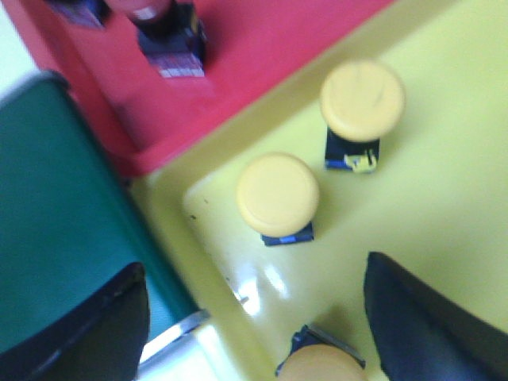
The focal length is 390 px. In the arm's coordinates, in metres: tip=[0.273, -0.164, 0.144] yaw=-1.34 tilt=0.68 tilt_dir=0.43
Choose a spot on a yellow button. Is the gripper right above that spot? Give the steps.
Yellow button: at (320, 361)
Where the gripper would land: (295, 295)
Error right in the image: about 0.014 m
Error up in the image: about -0.026 m
Image right, in the arm's axes = (cos(yaw), sin(yaw)) = (cos(-1.34), sin(-1.34)) = (0.229, -0.973)
Image up, in the arm's axes = (-sin(yaw), cos(yaw)) = (0.973, 0.229)
Move = error right * image right + error up * image up = 0.014 * (0.229, -0.973) + (-0.026) * (0.973, 0.229) = (-0.022, -0.020) m
New position = tip + move = (0.273, -0.164) + (-0.022, -0.020) = (0.251, -0.184) m
Length of the move = sqrt((-0.022)^2 + (-0.020)^2) = 0.030 m
Lined up (within 0.02 m)? 0.030 >= 0.02, so no
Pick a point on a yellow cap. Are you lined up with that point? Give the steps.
Yellow cap: at (362, 94)
Where the gripper would land: (295, 295)
Error right in the image: about 0.042 m
Error up in the image: about 0.087 m
Image right, in the arm's axes = (cos(yaw), sin(yaw)) = (cos(-1.34), sin(-1.34)) = (0.229, -0.973)
Image up, in the arm's axes = (-sin(yaw), cos(yaw)) = (0.973, 0.229)
Move = error right * image right + error up * image up = 0.042 * (0.229, -0.973) + 0.087 * (0.973, 0.229) = (0.094, -0.021) m
New position = tip + move = (0.273, -0.164) + (0.094, -0.021) = (0.367, -0.185) m
Length of the move = sqrt(0.094^2 + (-0.021)^2) = 0.096 m
Lined up (within 0.02 m)? 0.096 >= 0.02, so no
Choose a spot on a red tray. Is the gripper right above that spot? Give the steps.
Red tray: at (145, 117)
Where the gripper would land: (295, 295)
Error right in the image: about -0.098 m
Error up in the image: about 0.124 m
Image right, in the arm's axes = (cos(yaw), sin(yaw)) = (cos(-1.34), sin(-1.34)) = (0.229, -0.973)
Image up, in the arm's axes = (-sin(yaw), cos(yaw)) = (0.973, 0.229)
Move = error right * image right + error up * image up = -0.098 * (0.229, -0.973) + 0.124 * (0.973, 0.229) = (0.098, 0.124) m
New position = tip + move = (0.273, -0.164) + (0.098, 0.124) = (0.371, -0.040) m
Length of the move = sqrt(0.098^2 + 0.124^2) = 0.158 m
Lined up (within 0.02 m)? 0.158 >= 0.02, so no
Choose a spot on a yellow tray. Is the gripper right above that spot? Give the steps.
Yellow tray: at (431, 208)
Where the gripper would land: (295, 295)
Error right in the image: about 0.084 m
Error up in the image: about 0.049 m
Image right, in the arm's axes = (cos(yaw), sin(yaw)) = (cos(-1.34), sin(-1.34)) = (0.229, -0.973)
Image up, in the arm's axes = (-sin(yaw), cos(yaw)) = (0.973, 0.229)
Move = error right * image right + error up * image up = 0.084 * (0.229, -0.973) + 0.049 * (0.973, 0.229) = (0.067, -0.071) m
New position = tip + move = (0.273, -0.164) + (0.067, -0.071) = (0.340, -0.235) m
Length of the move = sqrt(0.067^2 + (-0.071)^2) = 0.098 m
Lined up (within 0.02 m)? 0.098 >= 0.02, so no
